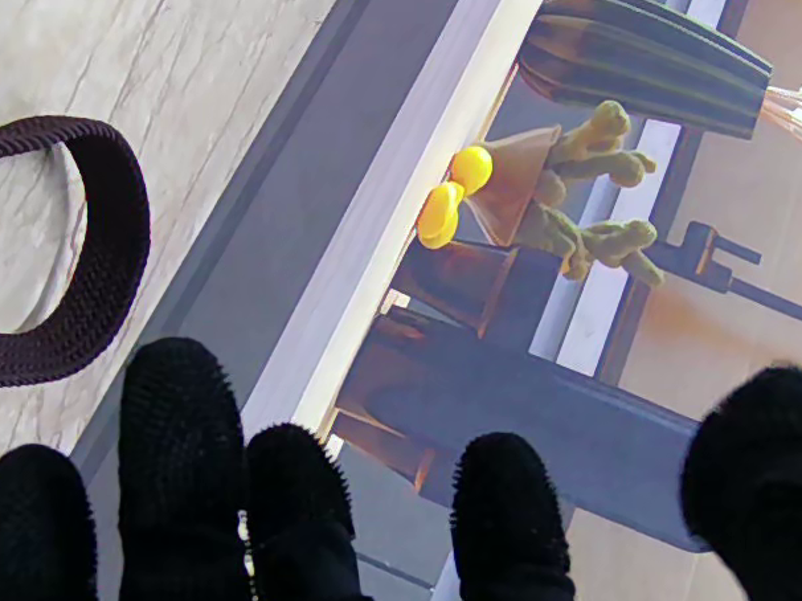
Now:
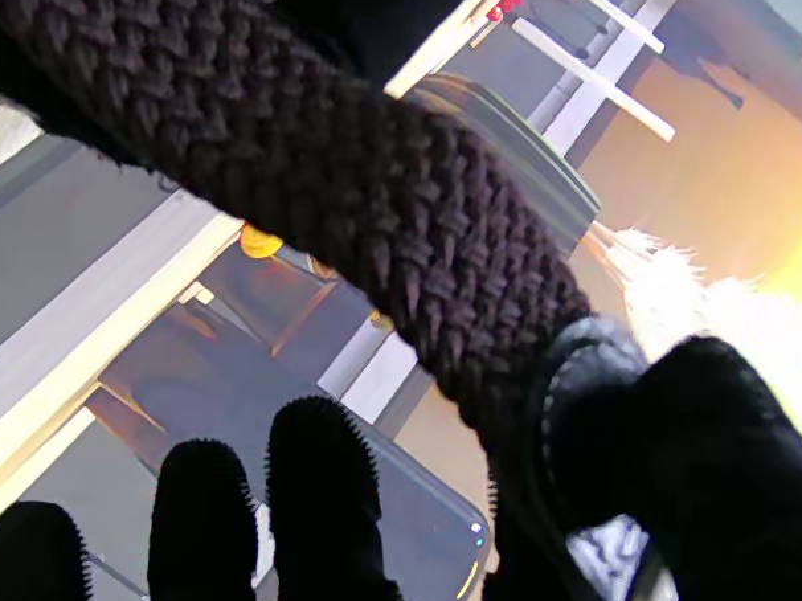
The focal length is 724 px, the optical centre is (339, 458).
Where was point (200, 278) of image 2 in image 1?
[393, 284]
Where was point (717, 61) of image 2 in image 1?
out of view
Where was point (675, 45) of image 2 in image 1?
out of view
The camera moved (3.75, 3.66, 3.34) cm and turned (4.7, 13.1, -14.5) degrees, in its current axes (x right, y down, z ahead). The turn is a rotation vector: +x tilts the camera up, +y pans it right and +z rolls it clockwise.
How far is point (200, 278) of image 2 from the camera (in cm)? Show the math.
Match in image 1: (393, 284)
Lens distortion: small
Without the rotation = (393, 284) rotated by (-4.7, -13.1, 14.5) degrees = (263, 343)
Shift in y = 343 - 278 = 65 px
Pixels from centre = 343 - 458 = -115 px
Depth = (focal length * move down - pixels from centre * move ahead) / shift = (724 * 3.66 - (-115) * 3.34) / 65 = (2649.84 - (-384.1)) / 65 = 3033.94 / 65 = 46.7 cm
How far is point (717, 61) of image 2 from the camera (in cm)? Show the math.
Match in image 1: out of view, so can't triangulate
Depth: about 77.3 cm
